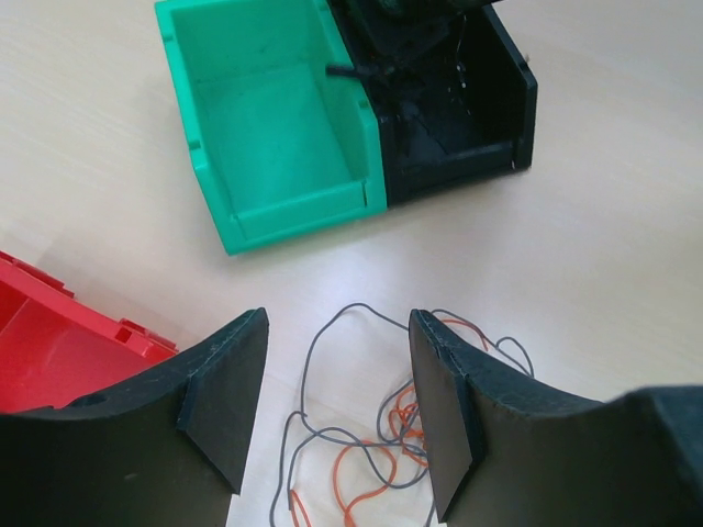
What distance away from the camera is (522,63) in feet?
1.03

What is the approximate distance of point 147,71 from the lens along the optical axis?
377 mm

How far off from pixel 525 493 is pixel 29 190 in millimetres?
404

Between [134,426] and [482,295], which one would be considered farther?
[482,295]

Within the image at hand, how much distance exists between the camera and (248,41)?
0.35 m

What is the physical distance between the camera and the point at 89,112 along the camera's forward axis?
0.36m

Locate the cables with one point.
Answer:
(376,444)

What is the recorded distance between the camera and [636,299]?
338 millimetres

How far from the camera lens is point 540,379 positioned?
313 mm

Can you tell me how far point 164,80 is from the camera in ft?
1.23

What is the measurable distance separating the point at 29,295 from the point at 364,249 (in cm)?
21.5

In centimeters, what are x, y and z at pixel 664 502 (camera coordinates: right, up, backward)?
(2.4, -1.8, -3.3)

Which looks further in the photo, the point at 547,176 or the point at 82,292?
the point at 547,176

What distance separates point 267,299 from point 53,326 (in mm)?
150

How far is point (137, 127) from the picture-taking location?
14.10 inches

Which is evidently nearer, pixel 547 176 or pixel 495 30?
pixel 495 30

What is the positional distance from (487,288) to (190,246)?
231 mm

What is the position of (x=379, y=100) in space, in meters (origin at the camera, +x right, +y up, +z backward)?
(0.017, 0.115, -0.292)
